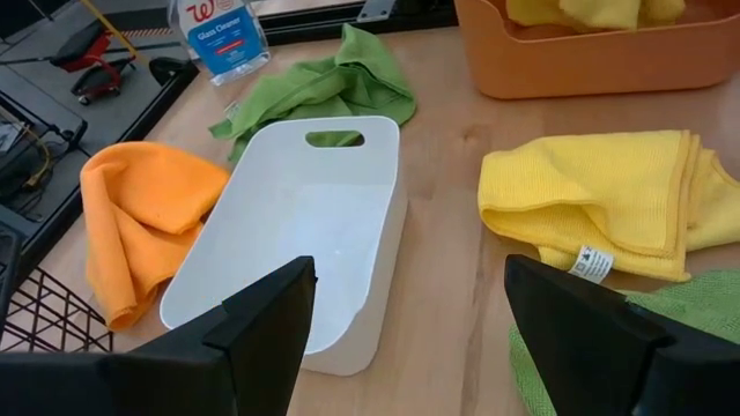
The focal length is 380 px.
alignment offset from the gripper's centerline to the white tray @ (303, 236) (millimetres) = left by 77, down by 88
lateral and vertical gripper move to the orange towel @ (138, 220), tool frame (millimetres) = left by 257, down by 85
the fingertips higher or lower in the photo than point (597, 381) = higher
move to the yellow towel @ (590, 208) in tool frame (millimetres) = right by 145, down by 34, forward by 156
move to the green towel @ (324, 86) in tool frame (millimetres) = left by 66, up by 45, forward by 341
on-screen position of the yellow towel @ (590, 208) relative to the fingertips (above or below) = above
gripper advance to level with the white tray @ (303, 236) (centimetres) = 23
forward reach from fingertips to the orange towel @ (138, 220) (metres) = 0.27
